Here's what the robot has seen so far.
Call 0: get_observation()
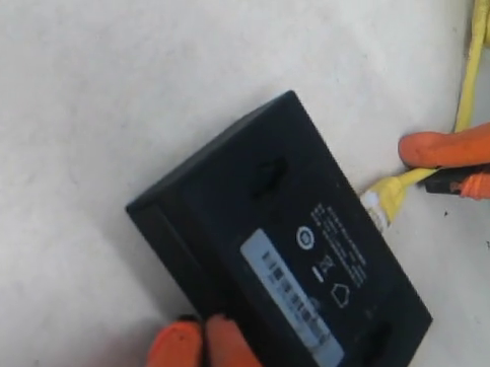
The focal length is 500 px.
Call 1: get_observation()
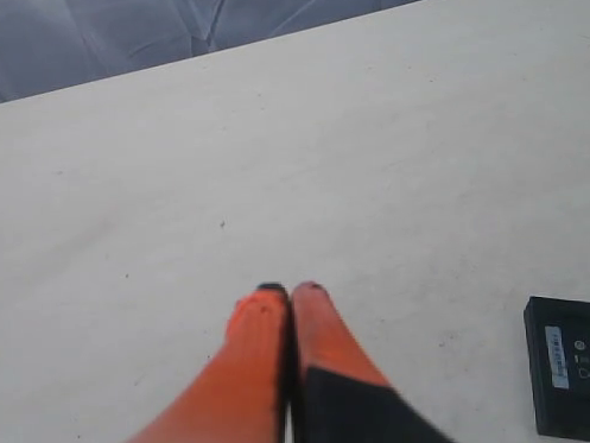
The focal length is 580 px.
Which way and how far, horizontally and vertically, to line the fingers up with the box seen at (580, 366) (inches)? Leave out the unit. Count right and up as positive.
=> (7.0, -6.6)
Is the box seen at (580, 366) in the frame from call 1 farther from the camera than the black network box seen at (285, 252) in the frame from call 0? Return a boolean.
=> True
